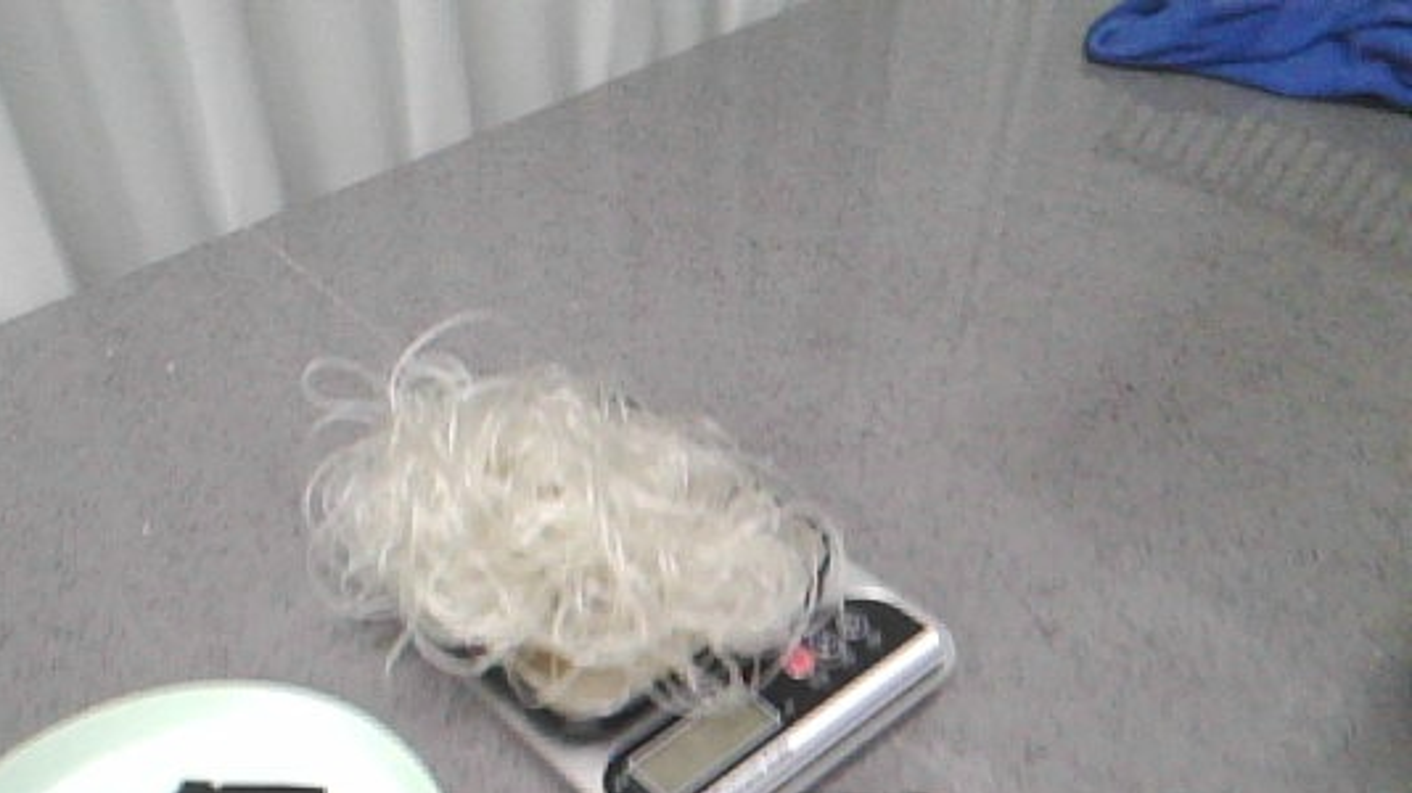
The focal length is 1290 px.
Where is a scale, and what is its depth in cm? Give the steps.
Position in the image: (691, 781)
Edges: (567, 781), (952, 657)
Apparent size = sqrt((952 - 567)^2 + (781 - 657)^2) = 404 px
True size: about 14.7 cm
Distance from the camera = focal length * true size / apparent size = 1290 * 14.7 / 404 = 46.9 cm
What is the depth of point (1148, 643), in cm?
49.6
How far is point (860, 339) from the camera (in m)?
0.648
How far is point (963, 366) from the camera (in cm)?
62.8
